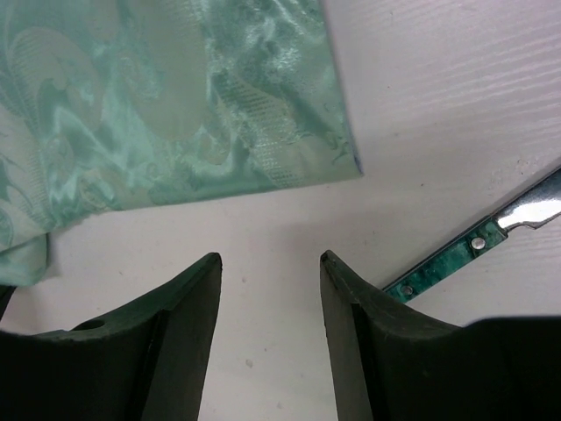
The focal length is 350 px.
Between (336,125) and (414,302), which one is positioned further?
(414,302)

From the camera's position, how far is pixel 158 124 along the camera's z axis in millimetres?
219

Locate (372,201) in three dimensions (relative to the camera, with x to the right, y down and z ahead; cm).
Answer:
(4.7, -0.6, 18.1)

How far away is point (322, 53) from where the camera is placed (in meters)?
0.162

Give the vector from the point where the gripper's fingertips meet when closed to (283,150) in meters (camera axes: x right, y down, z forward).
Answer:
(0.006, -0.054, 0.042)

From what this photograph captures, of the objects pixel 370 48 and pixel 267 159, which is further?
pixel 267 159

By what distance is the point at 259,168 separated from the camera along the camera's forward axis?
7.93 inches

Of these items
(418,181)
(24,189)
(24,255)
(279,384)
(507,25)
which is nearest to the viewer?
(507,25)

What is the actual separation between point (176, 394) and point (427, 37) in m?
0.159

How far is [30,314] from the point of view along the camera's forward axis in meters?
0.417

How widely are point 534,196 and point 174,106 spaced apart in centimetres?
19.3

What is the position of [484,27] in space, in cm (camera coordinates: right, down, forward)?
(8.1, -7.4, 13.6)

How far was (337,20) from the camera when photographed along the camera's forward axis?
0.154 metres

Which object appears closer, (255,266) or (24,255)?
(255,266)

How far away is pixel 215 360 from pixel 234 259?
117 millimetres

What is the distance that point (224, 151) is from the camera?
20.7cm

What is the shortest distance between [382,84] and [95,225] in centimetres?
25.3

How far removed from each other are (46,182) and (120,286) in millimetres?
108

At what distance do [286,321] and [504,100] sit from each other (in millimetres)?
183

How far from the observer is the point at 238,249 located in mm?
235

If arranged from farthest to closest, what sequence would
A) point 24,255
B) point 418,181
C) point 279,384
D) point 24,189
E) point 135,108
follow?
point 24,255 → point 24,189 → point 279,384 → point 135,108 → point 418,181

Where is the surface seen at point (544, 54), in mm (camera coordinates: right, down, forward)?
(101, -61, 132)

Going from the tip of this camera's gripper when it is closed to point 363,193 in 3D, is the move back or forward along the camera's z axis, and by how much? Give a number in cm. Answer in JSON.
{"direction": "forward", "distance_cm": 3.2}

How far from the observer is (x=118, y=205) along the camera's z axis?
0.264 metres

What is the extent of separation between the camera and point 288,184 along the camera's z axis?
0.198 m

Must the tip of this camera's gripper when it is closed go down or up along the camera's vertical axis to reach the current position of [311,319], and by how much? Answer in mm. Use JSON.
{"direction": "down", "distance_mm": 52}

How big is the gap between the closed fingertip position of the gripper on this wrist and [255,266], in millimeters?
88
